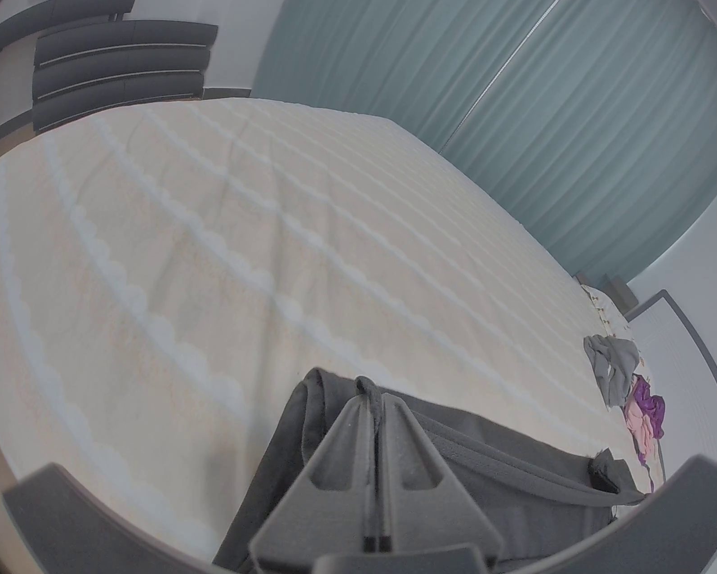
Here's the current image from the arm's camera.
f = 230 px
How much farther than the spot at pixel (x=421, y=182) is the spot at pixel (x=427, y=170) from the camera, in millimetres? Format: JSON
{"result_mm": 133}
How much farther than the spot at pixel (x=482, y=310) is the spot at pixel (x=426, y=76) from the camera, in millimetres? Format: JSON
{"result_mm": 786}
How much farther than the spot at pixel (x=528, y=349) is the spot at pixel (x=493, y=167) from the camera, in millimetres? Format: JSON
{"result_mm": 895}
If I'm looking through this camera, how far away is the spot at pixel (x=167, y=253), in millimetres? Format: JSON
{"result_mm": 151}
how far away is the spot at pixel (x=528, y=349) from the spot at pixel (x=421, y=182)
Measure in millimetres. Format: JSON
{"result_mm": 438}
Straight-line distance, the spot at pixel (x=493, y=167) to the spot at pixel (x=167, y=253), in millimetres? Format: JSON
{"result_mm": 1597}
